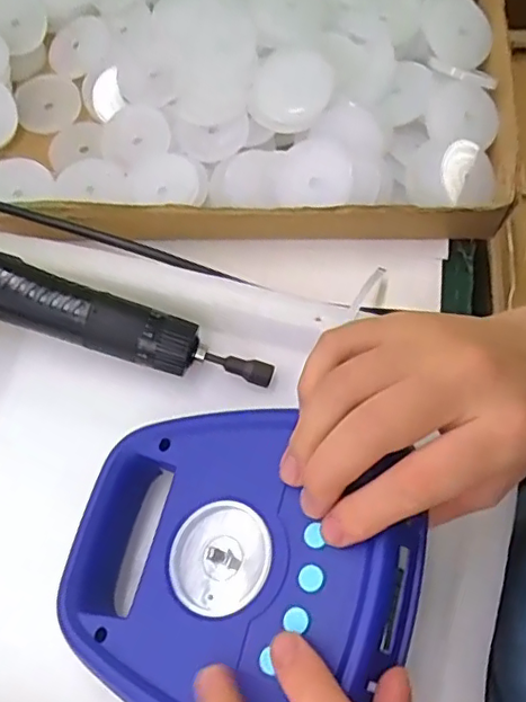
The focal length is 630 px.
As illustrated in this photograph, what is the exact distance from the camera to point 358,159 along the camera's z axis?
42.9cm

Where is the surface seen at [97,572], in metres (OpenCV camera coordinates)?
(-0.083, 0.112, 0.309)

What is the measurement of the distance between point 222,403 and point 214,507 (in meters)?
0.095

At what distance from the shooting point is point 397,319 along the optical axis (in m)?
0.285

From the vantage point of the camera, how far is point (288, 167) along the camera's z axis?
42.9cm

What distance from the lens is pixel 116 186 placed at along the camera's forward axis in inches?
17.78

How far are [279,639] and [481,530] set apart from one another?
0.130 meters

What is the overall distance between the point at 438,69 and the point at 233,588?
1.199ft

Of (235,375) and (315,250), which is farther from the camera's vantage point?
(315,250)

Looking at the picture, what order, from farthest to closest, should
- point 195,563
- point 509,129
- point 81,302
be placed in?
point 509,129 → point 81,302 → point 195,563

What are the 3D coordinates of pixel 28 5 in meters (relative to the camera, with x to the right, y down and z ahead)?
(-0.182, -0.266, 0.506)

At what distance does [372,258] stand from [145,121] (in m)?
0.191

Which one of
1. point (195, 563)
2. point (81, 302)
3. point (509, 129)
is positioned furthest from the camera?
point (509, 129)

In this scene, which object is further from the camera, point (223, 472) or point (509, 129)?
point (509, 129)

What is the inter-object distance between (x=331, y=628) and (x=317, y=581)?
0.020 meters

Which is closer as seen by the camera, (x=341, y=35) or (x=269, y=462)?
(x=269, y=462)

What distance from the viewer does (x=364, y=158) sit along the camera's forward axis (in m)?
0.430

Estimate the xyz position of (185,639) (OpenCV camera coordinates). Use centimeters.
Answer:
(-3.5, 12.9, 27.3)

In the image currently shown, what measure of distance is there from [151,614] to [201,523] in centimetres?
4.7

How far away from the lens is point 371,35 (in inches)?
18.32

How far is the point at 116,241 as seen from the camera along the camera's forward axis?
40.7cm

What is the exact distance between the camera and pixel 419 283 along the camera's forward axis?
1.408ft

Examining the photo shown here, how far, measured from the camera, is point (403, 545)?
267mm
